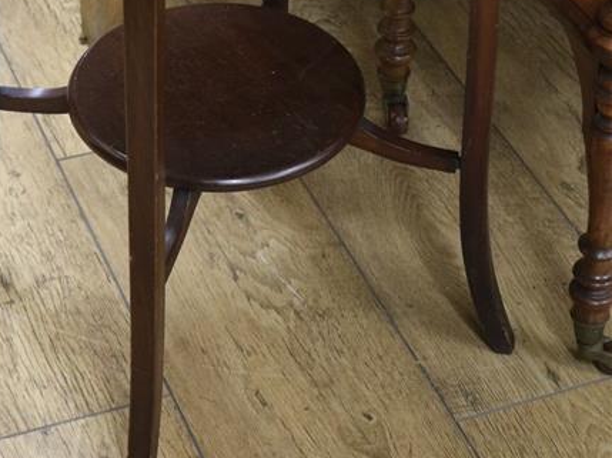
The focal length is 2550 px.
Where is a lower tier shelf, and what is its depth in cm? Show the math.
Position in the image: (230, 96)
Opposite edges: (67, 96), (361, 96)
Span in the image = 361 - 67 = 294 px
Real span ~ 23.9 cm
Distance = focal length * real span / span in the image = 2550 * 23.9 / 294 = 207.3 cm
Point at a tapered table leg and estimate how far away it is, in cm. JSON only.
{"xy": [144, 32], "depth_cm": 179.8}
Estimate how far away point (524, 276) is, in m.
2.183
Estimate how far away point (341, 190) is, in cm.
228.7
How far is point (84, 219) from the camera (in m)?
2.256
